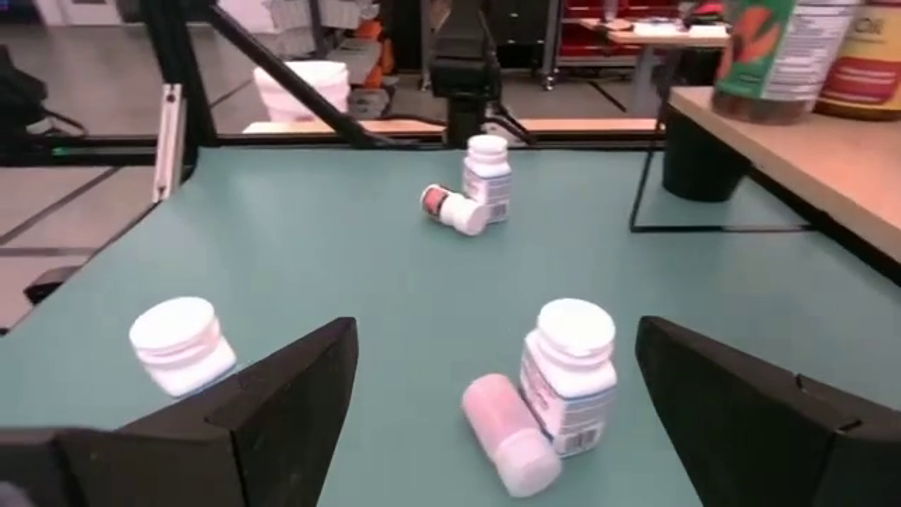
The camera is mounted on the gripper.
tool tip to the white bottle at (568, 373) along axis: 10.3 centimetres.
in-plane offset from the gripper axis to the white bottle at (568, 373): 4.9 centimetres to the right, 8.4 centimetres down.
